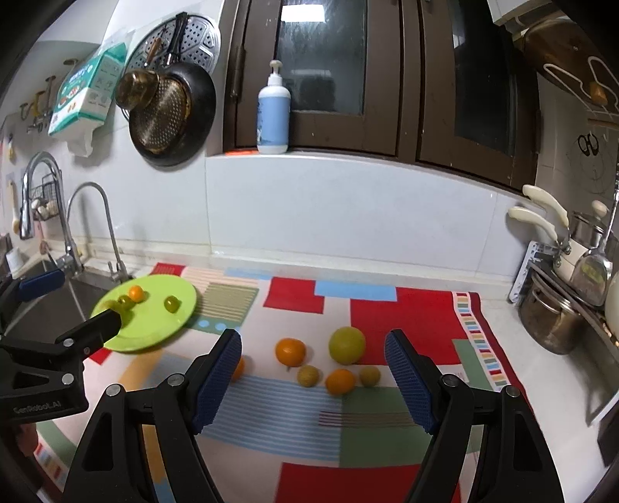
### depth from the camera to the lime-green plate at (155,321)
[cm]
32.6cm.

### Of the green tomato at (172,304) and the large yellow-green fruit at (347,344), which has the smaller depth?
Should be the large yellow-green fruit.

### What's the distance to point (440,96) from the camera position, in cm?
Around 34.4cm.

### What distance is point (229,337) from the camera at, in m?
Maybe 0.102m.

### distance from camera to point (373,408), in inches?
The camera is 9.3in from point (373,408).

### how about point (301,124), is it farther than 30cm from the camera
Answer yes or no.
Yes.

